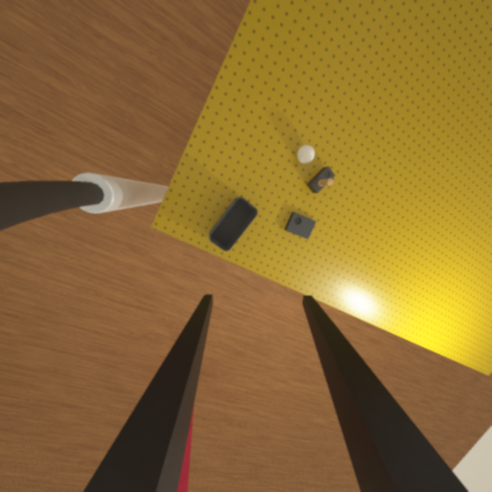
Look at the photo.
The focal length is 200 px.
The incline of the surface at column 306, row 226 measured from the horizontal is 0°.
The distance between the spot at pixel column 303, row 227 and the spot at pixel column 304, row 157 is 186 millimetres.
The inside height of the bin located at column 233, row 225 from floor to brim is 50 millimetres.
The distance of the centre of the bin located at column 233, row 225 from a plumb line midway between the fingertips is 22 millimetres.
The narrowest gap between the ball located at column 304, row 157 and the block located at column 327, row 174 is 43 millimetres.
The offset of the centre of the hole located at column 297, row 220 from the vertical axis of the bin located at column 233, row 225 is 187 millimetres.
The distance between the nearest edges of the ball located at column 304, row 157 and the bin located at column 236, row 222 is 169 millimetres.
